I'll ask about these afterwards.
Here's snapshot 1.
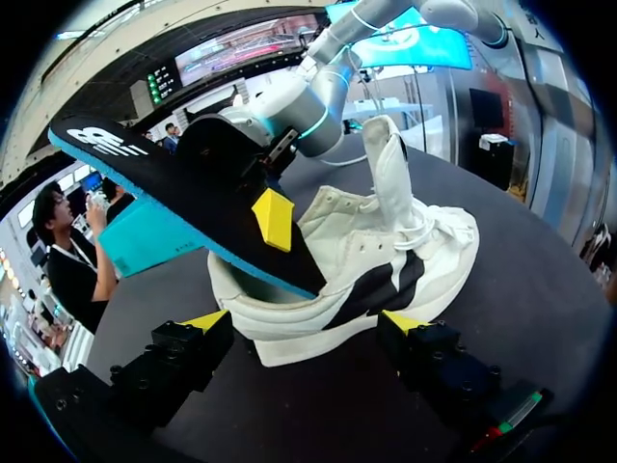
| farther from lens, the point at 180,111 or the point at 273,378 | The point at 180,111 |
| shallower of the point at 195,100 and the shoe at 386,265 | The shoe at 386,265 |
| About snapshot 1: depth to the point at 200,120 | 15 centimeters |
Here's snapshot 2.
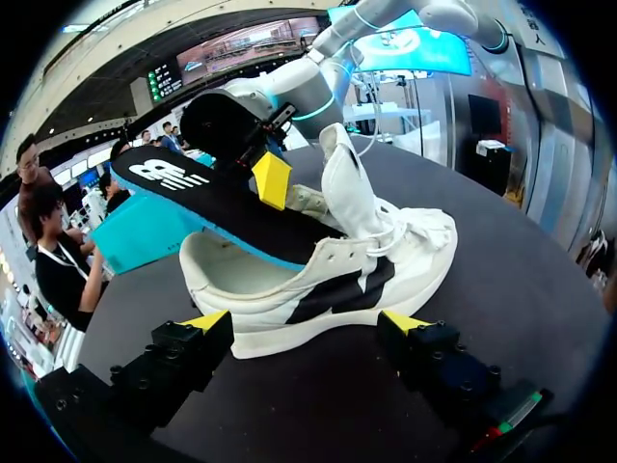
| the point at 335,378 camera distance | 14 centimeters |
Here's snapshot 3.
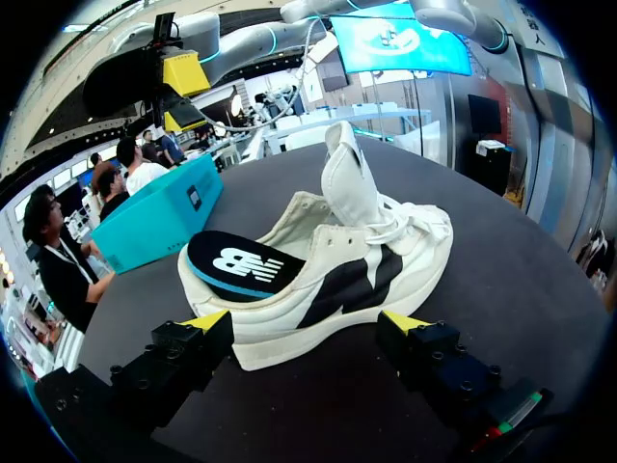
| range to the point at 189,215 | 38 centimeters |
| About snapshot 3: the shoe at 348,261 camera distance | 14 centimeters |
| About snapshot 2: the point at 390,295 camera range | 15 centimeters |
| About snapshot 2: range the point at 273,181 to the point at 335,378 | 17 centimeters |
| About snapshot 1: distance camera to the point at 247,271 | 10 centimeters |
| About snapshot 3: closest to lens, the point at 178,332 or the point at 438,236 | The point at 178,332 |
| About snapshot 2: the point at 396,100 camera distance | 297 centimeters |
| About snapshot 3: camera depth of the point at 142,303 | 27 centimeters |
